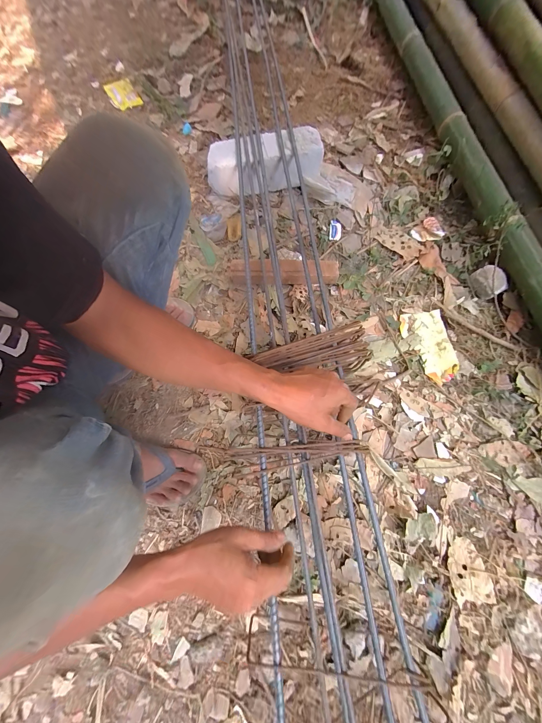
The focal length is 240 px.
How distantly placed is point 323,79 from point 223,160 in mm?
656

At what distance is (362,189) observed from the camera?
2.396 feet

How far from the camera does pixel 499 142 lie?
0.68 metres

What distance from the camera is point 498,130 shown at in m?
0.67

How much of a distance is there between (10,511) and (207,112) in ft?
4.06

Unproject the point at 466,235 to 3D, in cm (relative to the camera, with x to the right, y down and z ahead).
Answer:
(53.6, -34.4, 65.7)

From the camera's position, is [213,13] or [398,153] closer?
[398,153]

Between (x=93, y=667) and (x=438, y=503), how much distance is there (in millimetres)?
687

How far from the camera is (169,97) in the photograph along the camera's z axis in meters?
0.90

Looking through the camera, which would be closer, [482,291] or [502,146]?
[482,291]

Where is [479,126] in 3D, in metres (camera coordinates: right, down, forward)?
(0.603, -0.678, 0.694)

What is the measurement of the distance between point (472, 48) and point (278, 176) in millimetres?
600

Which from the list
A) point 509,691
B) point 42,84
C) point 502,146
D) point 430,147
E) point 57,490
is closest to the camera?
point 57,490

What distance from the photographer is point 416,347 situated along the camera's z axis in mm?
594

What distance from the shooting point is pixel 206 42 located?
39.47 inches

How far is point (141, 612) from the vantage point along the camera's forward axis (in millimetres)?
434

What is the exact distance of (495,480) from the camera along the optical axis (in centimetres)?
50.3

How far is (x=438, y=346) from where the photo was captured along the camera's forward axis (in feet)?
1.96

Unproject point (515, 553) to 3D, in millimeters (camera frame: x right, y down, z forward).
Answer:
(466, 365, 458)

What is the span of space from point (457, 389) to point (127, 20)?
77.01 inches

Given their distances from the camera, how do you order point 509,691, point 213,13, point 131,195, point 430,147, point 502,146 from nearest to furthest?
1. point 131,195
2. point 509,691
3. point 502,146
4. point 430,147
5. point 213,13

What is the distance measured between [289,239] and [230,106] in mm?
638

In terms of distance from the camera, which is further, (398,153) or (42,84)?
(42,84)
